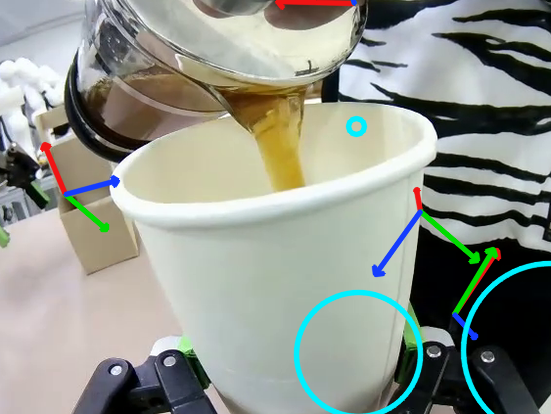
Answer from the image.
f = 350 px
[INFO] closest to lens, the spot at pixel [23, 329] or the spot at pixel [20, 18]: the spot at pixel [23, 329]
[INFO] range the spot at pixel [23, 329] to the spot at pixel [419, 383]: 43.1 cm
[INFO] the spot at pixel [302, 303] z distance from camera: 6.7 cm
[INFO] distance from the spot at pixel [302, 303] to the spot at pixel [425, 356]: 4.9 cm
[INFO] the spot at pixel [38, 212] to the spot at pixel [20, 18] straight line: 427.8 cm
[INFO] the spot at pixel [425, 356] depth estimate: 8.9 cm
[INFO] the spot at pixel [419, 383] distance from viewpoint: 8.0 cm
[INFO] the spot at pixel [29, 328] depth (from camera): 33.2 cm
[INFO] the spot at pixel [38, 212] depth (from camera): 179.7 cm
